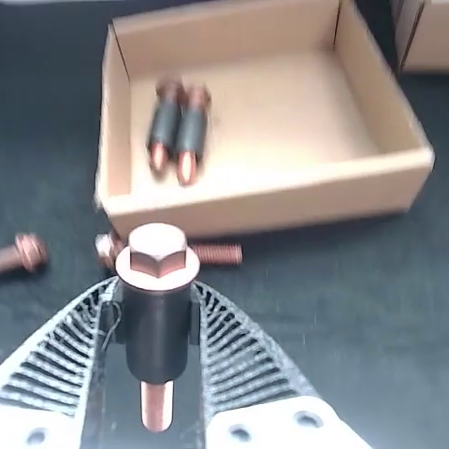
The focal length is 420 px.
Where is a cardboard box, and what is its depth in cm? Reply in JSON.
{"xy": [316, 139], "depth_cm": 25.8}
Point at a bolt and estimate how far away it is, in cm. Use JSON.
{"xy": [27, 253], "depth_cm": 23.9}
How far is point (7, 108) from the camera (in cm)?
32.9
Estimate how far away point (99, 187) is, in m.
0.218
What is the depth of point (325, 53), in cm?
29.5
